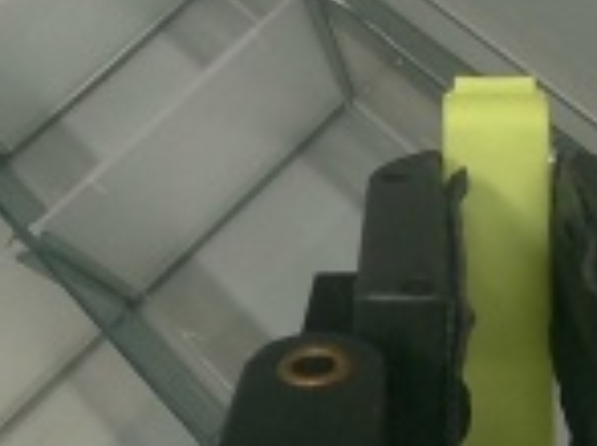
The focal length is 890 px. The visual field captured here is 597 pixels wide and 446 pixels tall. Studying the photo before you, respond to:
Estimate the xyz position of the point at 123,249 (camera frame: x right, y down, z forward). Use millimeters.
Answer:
(-31, 4, 166)

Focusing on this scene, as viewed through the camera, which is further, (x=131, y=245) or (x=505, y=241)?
(x=131, y=245)

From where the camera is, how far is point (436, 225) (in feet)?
0.270

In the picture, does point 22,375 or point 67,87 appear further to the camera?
point 67,87

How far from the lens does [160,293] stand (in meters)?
0.184

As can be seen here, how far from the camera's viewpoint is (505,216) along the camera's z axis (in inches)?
3.47

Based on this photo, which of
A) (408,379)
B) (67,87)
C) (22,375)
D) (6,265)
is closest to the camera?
(408,379)

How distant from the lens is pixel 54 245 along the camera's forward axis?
15.2 cm

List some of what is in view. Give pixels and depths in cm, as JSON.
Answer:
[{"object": "slim yellow-green clip", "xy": [497, 370], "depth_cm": 8.9}]

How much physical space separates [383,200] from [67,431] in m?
0.112

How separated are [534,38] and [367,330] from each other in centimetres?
12.1

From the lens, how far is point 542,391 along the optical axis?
89 millimetres

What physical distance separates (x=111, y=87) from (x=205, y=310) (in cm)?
5.9

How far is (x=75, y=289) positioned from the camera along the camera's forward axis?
145mm

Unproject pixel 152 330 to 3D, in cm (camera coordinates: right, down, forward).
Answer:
(-2.8, 2.1, 18.0)

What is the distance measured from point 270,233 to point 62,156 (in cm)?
5.2

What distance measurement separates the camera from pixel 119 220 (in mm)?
160

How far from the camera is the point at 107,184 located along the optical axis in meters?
0.151
